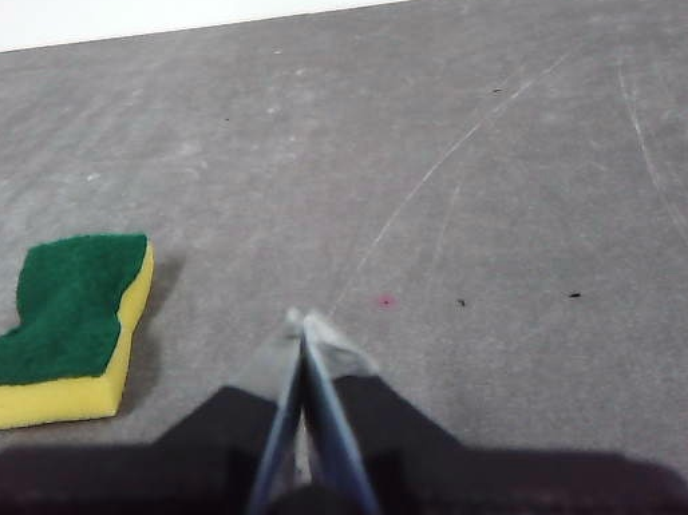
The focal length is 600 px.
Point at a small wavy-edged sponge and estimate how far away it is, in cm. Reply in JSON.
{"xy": [56, 368], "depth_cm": 25.9}
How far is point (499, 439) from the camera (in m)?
0.237
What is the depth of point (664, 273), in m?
0.296
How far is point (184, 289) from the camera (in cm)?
34.3
